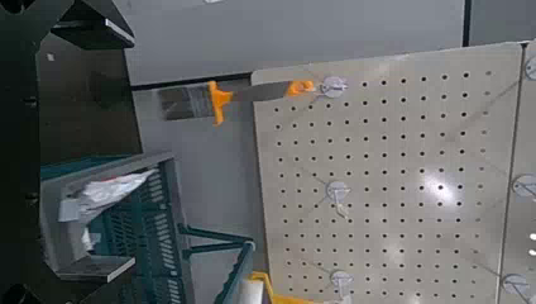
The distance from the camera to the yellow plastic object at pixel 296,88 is 0.366 m.
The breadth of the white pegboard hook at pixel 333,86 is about 0.037 m.
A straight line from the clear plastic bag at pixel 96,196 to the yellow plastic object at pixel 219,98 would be 0.217 m long.
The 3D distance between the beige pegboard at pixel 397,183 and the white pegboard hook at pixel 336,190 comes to 0.099 m.
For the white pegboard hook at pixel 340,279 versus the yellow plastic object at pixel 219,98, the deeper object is the white pegboard hook.
